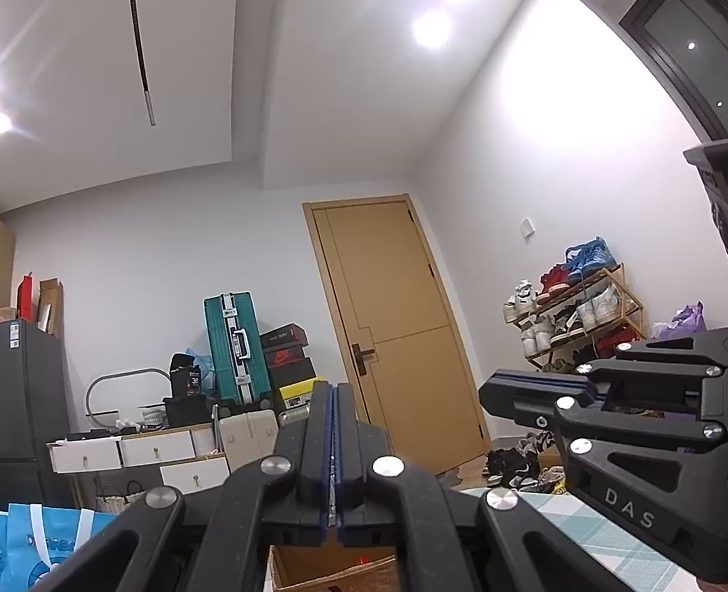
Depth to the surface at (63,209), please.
about 121.6 in
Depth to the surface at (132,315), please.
about 118.7 in
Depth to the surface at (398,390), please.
about 145.1 in
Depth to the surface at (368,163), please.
about 165.6 in
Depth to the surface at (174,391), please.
about 101.1 in
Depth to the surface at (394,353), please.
about 150.1 in
